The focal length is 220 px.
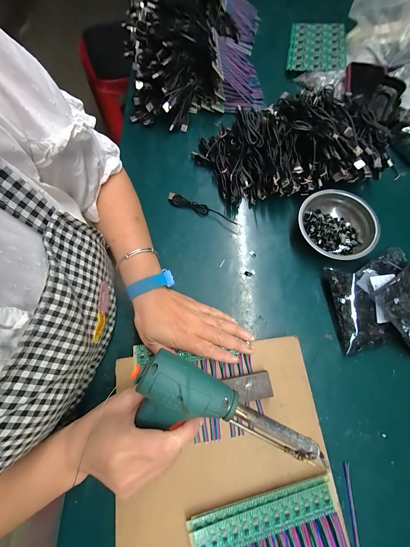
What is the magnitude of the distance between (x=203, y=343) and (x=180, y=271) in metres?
0.14

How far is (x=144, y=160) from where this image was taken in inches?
18.53

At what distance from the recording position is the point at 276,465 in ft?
0.88

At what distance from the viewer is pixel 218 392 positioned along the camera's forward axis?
0.650 feet

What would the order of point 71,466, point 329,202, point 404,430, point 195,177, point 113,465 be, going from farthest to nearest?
point 195,177, point 329,202, point 404,430, point 71,466, point 113,465

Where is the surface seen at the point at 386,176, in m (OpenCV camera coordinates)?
(0.386, -0.207, 0.472)

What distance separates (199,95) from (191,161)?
0.15 m

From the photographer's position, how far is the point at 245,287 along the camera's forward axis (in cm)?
37.6

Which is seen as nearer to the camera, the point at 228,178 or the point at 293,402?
the point at 293,402

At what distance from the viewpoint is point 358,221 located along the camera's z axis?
1.306ft

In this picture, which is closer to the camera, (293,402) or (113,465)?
(113,465)

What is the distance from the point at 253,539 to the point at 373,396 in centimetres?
23.4

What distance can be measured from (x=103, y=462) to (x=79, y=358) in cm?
9.8

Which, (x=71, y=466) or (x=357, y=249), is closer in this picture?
(x=71, y=466)

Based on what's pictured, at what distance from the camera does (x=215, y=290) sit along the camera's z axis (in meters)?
0.37

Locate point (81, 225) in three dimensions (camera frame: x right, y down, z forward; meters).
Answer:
(-0.133, -0.052, 0.239)

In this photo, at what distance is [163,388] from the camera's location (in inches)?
7.48

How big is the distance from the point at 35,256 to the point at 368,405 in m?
0.45

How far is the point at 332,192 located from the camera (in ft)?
1.30

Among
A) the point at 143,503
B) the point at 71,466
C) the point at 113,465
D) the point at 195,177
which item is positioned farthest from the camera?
the point at 195,177

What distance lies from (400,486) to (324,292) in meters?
0.27

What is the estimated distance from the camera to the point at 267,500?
246 millimetres

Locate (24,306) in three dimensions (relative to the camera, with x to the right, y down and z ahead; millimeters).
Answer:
(-162, 30, 199)
